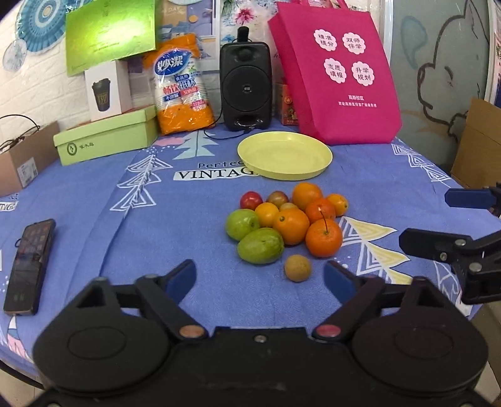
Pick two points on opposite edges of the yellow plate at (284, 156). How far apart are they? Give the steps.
True size ≈ 18.2 cm
Edge pixels: (238, 153), (332, 158)
Size in the image = √((332 − 238)² + (158 − 153)²) = 94 px
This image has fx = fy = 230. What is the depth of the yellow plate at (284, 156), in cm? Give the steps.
Distance = focal length × true size / size in the image = 230 × 18.2 / 94 = 44.5 cm
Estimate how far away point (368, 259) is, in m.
0.236
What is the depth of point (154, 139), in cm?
54.2
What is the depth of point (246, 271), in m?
0.236
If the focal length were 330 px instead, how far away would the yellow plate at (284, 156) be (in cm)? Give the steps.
Distance = focal length × true size / size in the image = 330 × 18.2 / 94 = 63.9 cm
